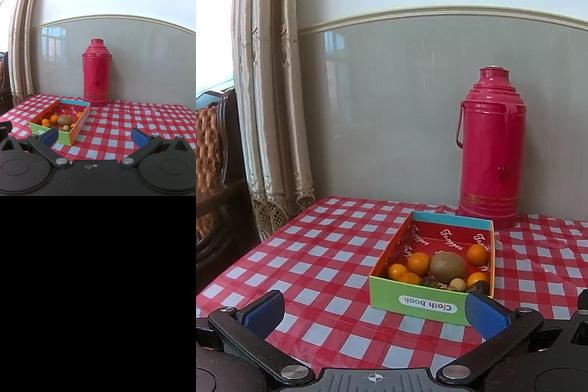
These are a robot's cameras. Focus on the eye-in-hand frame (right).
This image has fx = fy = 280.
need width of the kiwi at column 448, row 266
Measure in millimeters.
~57 mm

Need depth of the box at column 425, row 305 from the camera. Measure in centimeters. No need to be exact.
~34 cm

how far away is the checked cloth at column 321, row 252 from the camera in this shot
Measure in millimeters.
~526 mm

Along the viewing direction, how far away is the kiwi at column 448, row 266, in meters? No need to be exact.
~0.41 m

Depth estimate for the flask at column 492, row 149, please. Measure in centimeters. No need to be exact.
~51 cm

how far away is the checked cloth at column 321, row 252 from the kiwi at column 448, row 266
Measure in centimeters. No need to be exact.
~25 cm

